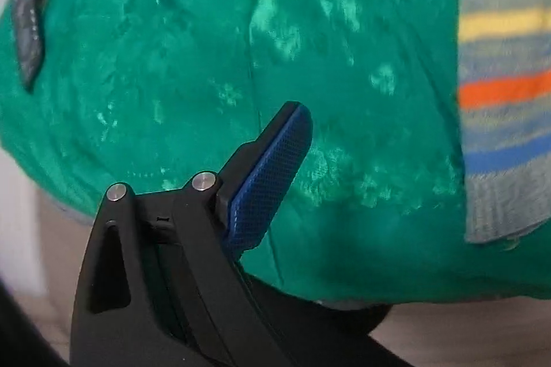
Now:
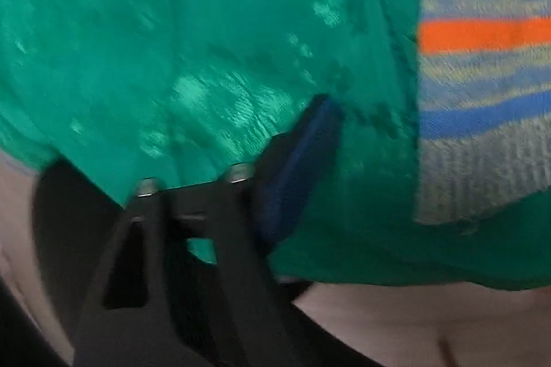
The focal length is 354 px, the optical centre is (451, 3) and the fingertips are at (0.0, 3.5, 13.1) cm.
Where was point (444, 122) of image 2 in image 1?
[483, 161]
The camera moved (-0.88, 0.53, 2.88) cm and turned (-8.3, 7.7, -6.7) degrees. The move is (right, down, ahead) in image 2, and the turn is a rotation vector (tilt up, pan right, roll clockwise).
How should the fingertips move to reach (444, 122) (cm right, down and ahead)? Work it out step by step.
Same point in image 1: (483, 161)
Lens distortion: too large to triangulate
Depth ≈ 10.2 cm
Right of the camera ≈ -0.2 cm
Down from the camera ≈ 3.6 cm
From the fingertips = (right, down, depth) − fingertips = (-0.2, 3.6, 10.2) − (0.0, 3.5, 13.1) = (-0.2, 0.1, -2.9) cm
Between the fingers? maybe
